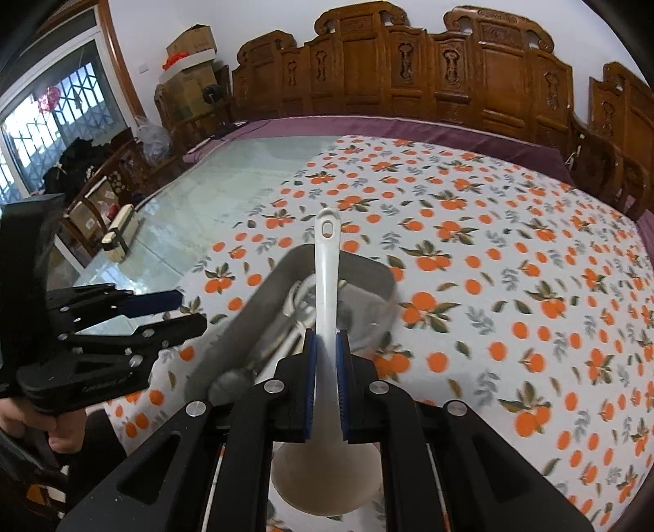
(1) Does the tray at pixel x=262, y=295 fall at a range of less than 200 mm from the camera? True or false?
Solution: false
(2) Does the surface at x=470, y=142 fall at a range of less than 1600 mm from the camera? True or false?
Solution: true
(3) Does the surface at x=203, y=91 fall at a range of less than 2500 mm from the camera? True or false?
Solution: true
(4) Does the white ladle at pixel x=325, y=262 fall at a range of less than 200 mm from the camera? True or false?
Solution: true
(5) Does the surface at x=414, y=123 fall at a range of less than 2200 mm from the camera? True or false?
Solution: true
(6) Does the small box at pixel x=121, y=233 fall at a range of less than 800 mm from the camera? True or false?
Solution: true
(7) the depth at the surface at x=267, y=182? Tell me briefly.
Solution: Depth: 516 mm.
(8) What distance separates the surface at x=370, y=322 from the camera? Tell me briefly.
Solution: It's roughly 253 mm from the lens.
